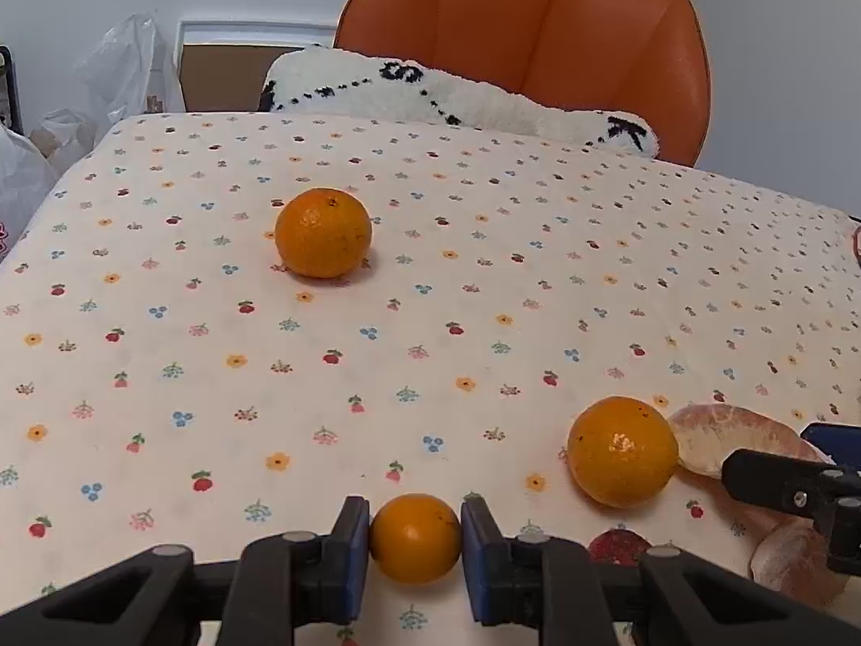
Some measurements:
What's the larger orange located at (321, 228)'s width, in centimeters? Somewhere near 4.2 cm.
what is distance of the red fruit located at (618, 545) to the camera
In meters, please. I'd say 0.169 m.
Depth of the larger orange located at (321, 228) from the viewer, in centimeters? Roughly 24.0 cm.
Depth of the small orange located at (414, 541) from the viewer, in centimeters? I'd estimate 14.4 cm.
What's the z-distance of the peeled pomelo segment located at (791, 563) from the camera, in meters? It's 0.170 m away.
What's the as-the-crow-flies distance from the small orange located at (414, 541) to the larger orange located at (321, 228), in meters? roughly 0.145 m
